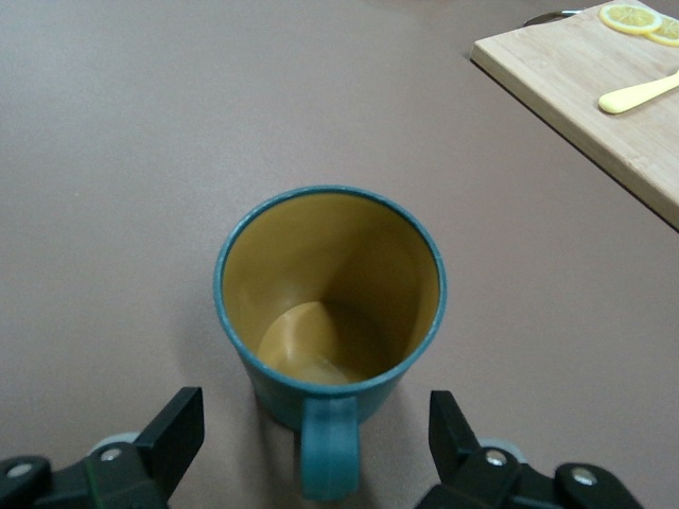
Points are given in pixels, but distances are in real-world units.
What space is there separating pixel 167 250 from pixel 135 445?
0.538ft

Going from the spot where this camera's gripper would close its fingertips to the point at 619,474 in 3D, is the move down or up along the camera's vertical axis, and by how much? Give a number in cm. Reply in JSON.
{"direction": "down", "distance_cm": 4.6}

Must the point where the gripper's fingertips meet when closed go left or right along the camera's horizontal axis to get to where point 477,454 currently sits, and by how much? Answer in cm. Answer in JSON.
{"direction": "right", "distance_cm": 4.6}

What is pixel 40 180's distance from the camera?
11.06 inches

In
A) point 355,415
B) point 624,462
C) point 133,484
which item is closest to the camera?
point 133,484

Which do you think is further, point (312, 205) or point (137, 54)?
point (137, 54)

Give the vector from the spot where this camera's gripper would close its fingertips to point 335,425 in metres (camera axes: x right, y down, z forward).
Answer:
(0.008, -0.011, -0.038)

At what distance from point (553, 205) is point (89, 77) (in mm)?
390

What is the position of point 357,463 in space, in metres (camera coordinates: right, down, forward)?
(0.004, 0.062, 0.124)

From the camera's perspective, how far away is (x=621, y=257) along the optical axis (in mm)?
281

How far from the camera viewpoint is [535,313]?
0.252m

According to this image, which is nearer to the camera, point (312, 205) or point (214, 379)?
point (312, 205)

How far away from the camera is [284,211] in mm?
170

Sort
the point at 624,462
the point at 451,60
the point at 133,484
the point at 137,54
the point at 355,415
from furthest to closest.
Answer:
the point at 451,60, the point at 137,54, the point at 624,462, the point at 355,415, the point at 133,484

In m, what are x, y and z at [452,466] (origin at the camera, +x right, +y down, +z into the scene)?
(0.032, 0.061, 0.119)

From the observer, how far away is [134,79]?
34.9 centimetres

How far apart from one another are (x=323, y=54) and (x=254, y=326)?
29.3 centimetres

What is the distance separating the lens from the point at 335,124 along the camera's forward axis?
33.5 centimetres

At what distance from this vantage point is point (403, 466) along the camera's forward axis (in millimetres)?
201

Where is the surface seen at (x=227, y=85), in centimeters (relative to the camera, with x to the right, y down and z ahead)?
(-9.9, -15.0, 35.3)

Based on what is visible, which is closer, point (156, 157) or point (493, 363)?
point (493, 363)

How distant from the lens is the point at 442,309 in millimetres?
142

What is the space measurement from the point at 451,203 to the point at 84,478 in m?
0.260

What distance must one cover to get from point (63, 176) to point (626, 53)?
19.94 inches

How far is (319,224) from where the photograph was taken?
185 mm

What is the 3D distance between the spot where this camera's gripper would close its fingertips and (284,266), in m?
0.073

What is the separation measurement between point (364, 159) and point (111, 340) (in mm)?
208
